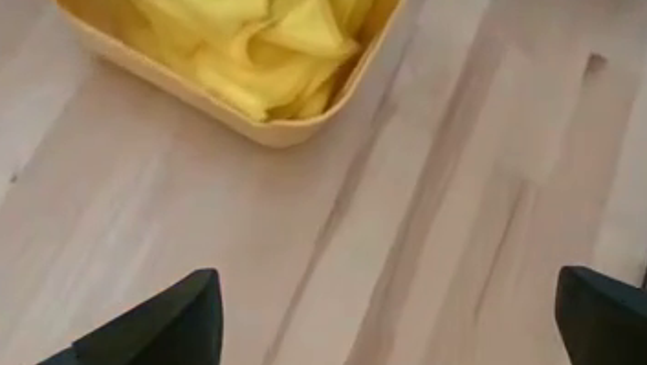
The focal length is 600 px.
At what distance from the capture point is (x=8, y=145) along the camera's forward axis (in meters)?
0.38

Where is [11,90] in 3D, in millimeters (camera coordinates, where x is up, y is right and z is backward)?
(59, -202, -389)

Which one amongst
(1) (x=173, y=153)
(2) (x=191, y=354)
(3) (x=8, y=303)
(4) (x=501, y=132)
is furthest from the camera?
(4) (x=501, y=132)

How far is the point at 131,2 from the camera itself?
387mm

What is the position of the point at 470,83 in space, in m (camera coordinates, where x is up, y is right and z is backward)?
(0.076, 0.113, -0.458)

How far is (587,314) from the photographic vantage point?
93mm

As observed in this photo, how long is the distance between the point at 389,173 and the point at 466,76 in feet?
0.35

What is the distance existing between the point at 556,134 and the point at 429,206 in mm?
125

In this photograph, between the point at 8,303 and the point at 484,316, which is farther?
the point at 484,316

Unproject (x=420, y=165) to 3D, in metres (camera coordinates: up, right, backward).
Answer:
(0.012, 0.070, -0.427)

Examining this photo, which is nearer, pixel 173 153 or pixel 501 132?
pixel 173 153

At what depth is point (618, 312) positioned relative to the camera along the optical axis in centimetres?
8.4

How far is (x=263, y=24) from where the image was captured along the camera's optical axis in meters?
0.36

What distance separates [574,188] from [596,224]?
32 millimetres

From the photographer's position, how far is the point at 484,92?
0.46 m

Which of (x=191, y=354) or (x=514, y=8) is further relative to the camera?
(x=514, y=8)

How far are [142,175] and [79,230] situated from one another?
0.05m

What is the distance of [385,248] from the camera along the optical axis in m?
0.40

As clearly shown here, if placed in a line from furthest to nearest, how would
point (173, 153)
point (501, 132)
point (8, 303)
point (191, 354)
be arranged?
point (501, 132) > point (173, 153) > point (8, 303) > point (191, 354)

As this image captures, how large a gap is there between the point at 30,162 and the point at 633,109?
17.86 inches

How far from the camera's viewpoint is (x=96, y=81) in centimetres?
40.2

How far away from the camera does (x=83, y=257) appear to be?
365 millimetres

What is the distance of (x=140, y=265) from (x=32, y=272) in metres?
0.06
